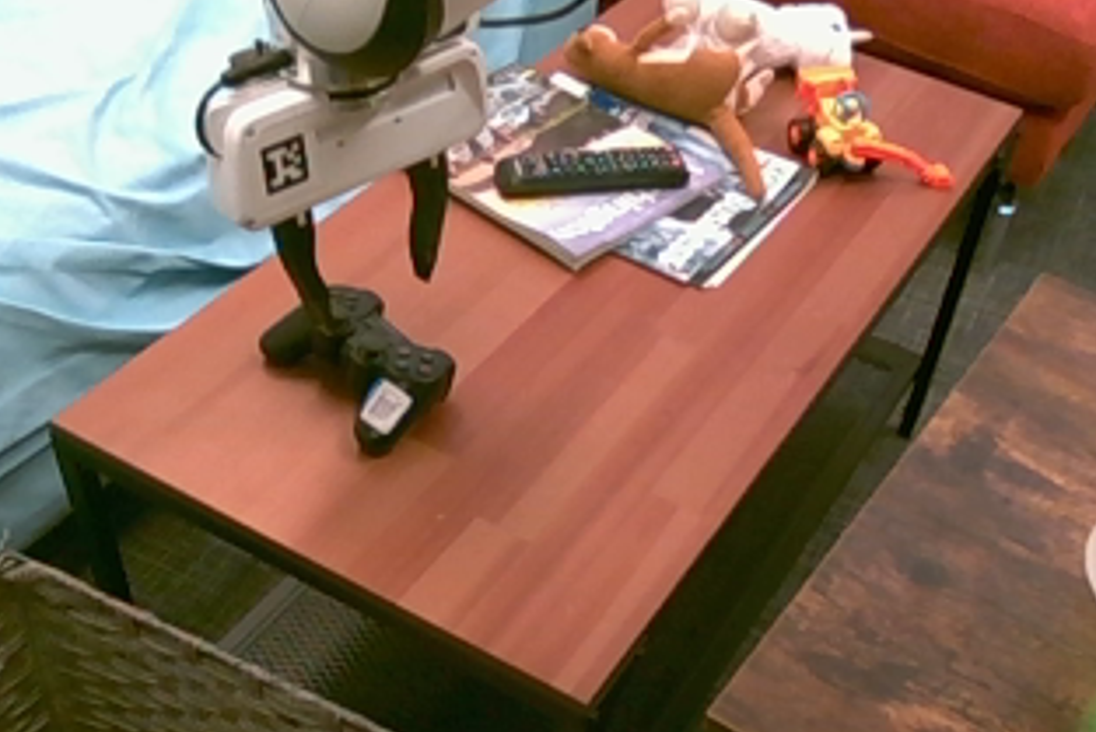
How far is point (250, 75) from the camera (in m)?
0.798
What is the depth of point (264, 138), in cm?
81.0
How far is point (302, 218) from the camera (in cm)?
86.7
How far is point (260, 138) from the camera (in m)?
0.808
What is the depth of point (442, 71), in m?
0.883
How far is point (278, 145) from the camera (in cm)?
82.2
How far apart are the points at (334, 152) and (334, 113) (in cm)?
2.3
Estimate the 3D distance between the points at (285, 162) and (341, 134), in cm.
4.2
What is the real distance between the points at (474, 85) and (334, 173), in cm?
11.6
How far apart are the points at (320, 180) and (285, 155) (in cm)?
3.2
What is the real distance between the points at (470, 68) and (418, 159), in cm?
6.8
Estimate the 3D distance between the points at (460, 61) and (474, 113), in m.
0.041
